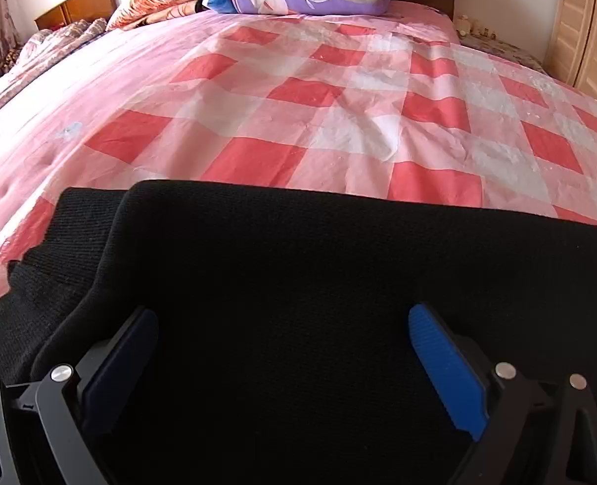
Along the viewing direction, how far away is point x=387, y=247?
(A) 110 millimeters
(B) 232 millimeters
A
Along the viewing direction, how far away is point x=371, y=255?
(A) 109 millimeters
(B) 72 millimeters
A
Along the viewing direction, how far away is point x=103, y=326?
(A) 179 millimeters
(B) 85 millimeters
B
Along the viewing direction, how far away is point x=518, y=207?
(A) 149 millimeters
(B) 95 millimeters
A
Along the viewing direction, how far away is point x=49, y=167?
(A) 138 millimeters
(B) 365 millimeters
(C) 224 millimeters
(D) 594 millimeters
B
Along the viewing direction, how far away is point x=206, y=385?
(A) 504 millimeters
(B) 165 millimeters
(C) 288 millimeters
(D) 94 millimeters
D
